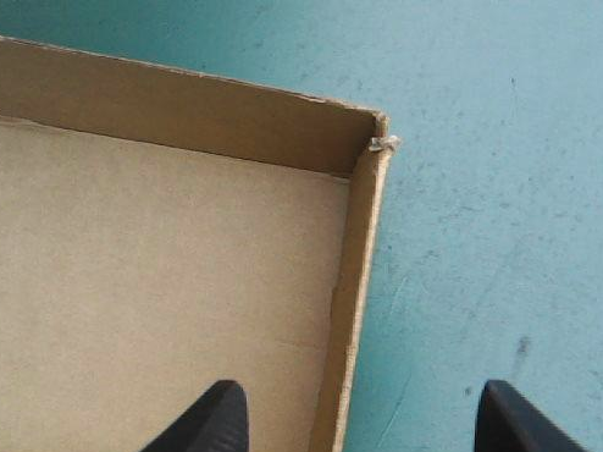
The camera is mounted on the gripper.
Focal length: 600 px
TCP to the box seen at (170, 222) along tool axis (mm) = 201
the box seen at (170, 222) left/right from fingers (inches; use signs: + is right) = -3.8
